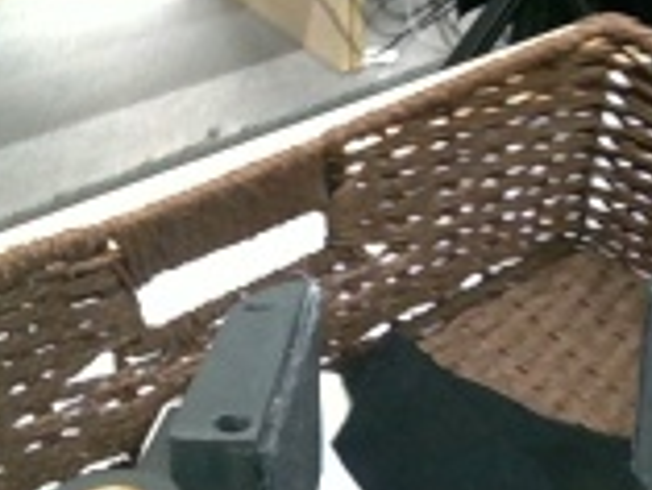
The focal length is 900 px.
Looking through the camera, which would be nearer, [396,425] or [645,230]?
[396,425]

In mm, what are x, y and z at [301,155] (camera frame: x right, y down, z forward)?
(-8, -31, 324)

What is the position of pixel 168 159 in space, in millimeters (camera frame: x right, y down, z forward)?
(-280, -151, 1661)

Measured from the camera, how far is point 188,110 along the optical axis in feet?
5.875

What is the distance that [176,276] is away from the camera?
1.168 feet

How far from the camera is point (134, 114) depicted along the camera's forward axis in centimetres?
178.6

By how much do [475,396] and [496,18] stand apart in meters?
1.313

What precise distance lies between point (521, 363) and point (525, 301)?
0.039m

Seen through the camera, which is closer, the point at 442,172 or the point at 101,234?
the point at 101,234

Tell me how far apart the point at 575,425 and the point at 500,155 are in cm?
11.7

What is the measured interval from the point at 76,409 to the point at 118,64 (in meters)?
1.705

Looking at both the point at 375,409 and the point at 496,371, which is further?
the point at 496,371

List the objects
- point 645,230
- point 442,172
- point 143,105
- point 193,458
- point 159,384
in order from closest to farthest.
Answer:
point 193,458
point 159,384
point 442,172
point 645,230
point 143,105

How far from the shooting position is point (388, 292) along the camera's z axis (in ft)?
1.243

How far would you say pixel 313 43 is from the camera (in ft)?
6.393

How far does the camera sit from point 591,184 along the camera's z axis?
1.389ft

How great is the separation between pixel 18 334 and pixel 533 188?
0.229 metres

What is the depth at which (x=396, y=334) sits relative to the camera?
332 millimetres

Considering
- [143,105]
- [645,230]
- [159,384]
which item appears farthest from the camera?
[143,105]

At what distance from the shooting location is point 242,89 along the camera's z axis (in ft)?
6.040

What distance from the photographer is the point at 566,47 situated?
371 millimetres

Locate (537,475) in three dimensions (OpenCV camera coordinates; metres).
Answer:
(0.072, 0.078, 0.295)

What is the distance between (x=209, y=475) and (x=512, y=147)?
0.331m
